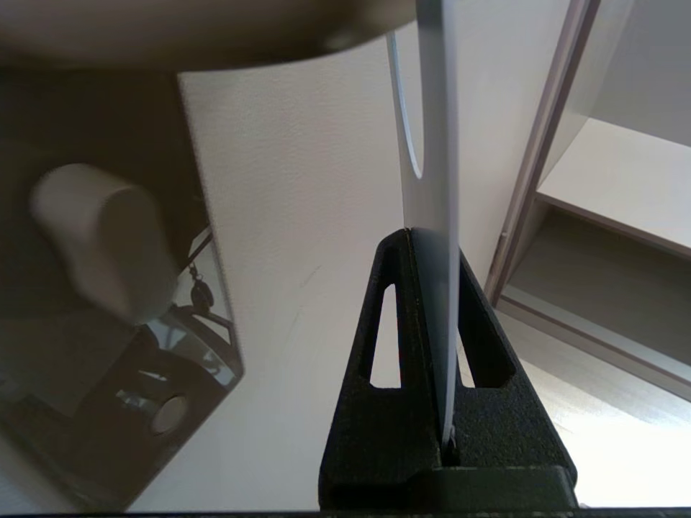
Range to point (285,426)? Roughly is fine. ~34 cm
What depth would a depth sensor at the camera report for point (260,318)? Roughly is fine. ~26 cm
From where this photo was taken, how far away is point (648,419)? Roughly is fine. ~105 cm
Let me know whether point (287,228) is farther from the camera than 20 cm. yes
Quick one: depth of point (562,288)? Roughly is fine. ~128 cm
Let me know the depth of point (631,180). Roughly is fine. ~108 cm
